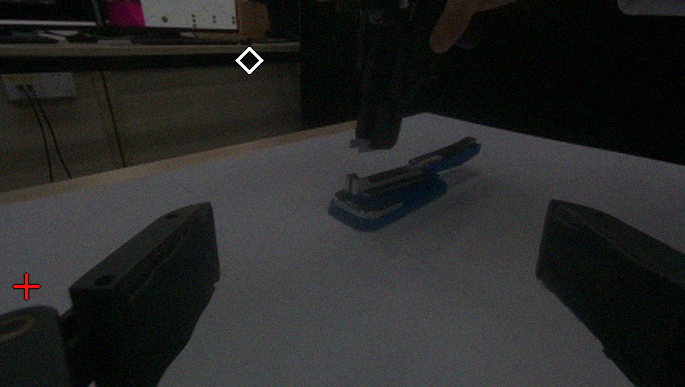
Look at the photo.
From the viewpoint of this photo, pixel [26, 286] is 0.229 metres away.
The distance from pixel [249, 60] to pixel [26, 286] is 1.436 metres.
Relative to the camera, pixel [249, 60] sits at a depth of 1.503 metres.
